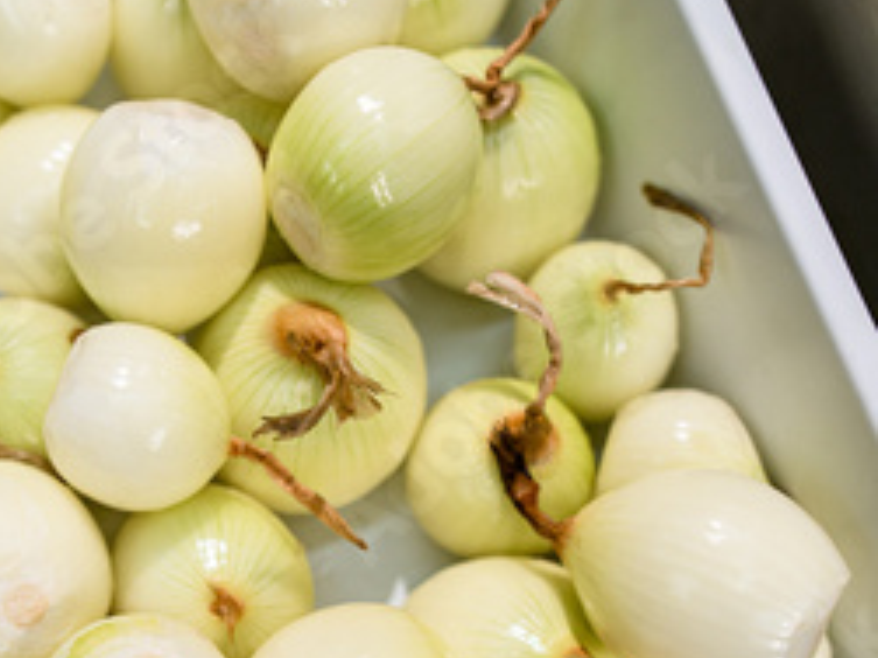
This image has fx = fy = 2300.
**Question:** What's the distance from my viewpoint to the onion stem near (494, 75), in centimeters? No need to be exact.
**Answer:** 66 centimeters

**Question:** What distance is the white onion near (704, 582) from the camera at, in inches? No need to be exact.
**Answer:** 24 inches

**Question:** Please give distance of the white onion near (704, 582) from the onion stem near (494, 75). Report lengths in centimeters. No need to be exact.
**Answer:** 16 centimeters

